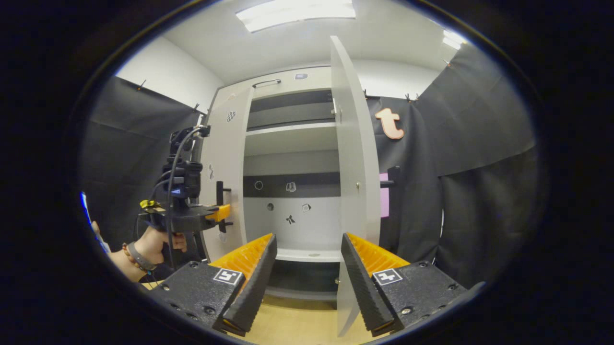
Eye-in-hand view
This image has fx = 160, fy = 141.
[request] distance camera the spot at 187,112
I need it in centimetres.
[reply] 79.5 cm
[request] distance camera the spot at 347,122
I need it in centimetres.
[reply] 21.3 cm
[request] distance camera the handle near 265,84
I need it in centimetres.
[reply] 44.4 cm
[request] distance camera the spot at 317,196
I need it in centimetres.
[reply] 67.5 cm
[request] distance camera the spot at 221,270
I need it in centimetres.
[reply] 6.2 cm
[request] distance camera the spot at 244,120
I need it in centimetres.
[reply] 27.9 cm
